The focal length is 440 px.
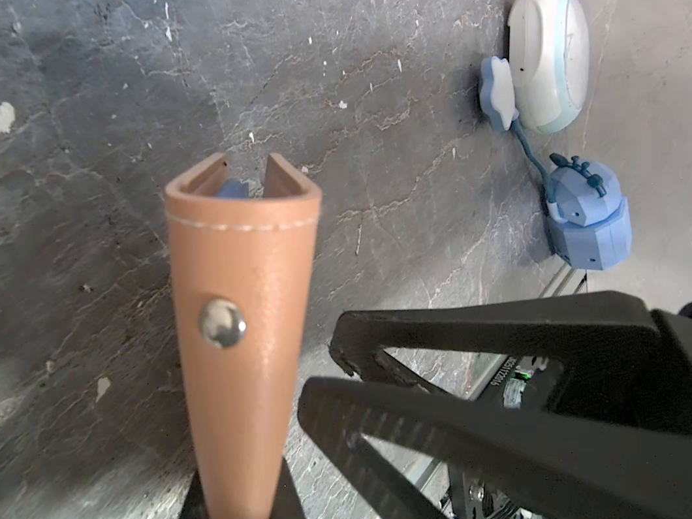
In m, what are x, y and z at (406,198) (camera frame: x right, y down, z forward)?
(0.029, -0.032, 0.252)

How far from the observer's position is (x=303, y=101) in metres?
0.179

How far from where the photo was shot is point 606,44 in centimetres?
55.3

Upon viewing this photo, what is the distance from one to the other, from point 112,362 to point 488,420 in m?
0.094

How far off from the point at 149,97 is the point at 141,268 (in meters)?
0.048

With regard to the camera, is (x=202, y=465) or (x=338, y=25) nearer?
(x=202, y=465)

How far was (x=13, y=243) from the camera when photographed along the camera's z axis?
9.1 centimetres

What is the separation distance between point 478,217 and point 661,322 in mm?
217

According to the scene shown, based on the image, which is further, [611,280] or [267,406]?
[611,280]

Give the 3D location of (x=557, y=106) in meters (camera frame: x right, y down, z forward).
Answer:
(0.149, -0.107, 0.368)

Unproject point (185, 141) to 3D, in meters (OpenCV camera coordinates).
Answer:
(-0.051, -0.035, 0.131)

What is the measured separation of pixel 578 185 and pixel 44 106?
43.4 cm

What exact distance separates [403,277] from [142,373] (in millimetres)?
160

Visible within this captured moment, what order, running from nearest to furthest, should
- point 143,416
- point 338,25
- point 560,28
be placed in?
point 143,416 → point 338,25 → point 560,28

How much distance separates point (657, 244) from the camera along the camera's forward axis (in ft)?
1.927

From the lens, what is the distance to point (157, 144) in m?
0.123

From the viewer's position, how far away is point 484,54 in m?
0.341

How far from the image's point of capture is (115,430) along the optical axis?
0.115m

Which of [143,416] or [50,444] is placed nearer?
[50,444]

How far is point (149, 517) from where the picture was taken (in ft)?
0.413

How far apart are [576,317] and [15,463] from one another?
0.145 meters

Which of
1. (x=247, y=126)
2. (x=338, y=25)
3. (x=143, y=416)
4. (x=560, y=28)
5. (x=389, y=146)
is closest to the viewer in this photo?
(x=143, y=416)

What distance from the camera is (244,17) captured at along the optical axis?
15.0cm
